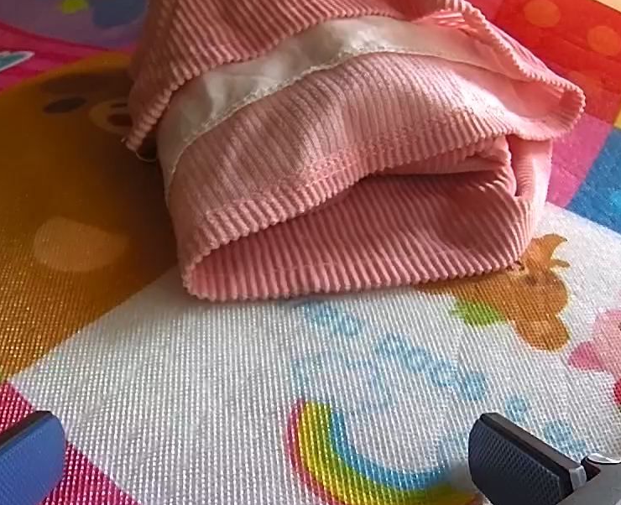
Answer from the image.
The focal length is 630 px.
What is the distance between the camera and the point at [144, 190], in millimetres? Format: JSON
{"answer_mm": 231}

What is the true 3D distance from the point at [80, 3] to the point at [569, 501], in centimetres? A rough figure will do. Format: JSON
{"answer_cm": 48}

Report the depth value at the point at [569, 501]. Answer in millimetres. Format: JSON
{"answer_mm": 85}

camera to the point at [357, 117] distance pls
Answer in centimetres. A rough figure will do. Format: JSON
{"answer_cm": 21}

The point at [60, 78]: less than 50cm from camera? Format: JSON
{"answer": true}

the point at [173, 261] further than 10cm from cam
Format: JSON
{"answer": true}

